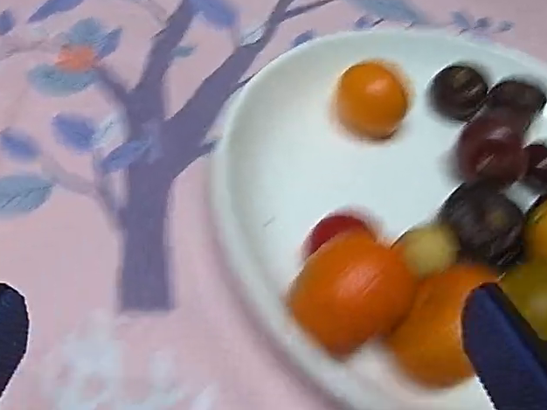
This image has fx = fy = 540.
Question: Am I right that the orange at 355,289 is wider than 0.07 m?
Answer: no

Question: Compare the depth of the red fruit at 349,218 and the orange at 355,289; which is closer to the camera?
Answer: the orange

